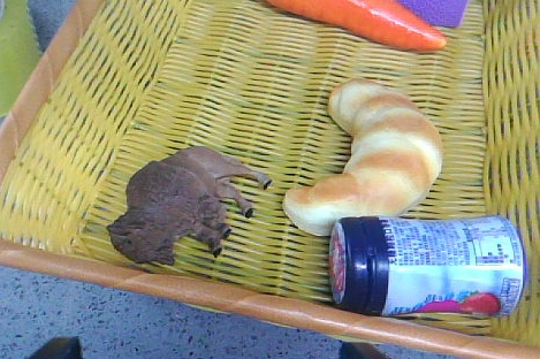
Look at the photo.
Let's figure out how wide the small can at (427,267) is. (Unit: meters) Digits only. 0.043
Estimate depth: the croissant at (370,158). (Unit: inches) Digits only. 11.8
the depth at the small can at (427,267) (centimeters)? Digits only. 25.5
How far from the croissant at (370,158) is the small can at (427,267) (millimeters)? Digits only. 74
